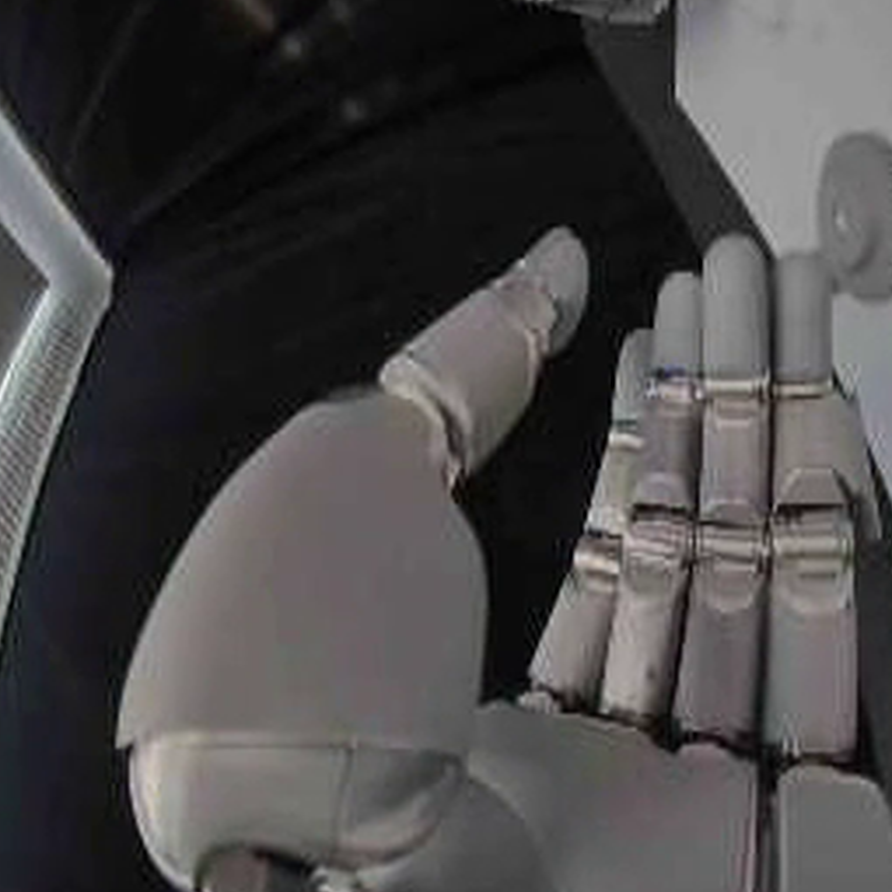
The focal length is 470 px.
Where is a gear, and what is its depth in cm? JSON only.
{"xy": [872, 211], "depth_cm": 15.4}
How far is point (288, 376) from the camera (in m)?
0.969
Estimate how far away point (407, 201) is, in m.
1.109
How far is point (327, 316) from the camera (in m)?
1.012
